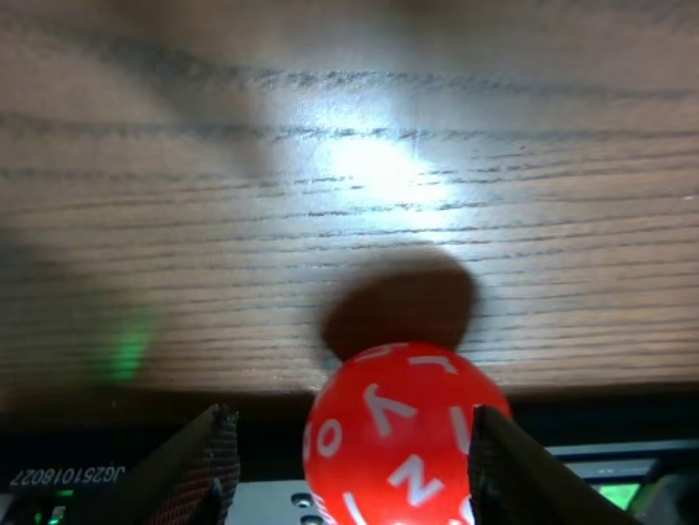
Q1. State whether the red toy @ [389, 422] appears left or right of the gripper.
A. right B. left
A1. A. right

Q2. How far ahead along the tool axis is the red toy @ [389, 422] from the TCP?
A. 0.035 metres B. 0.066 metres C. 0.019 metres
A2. C. 0.019 metres

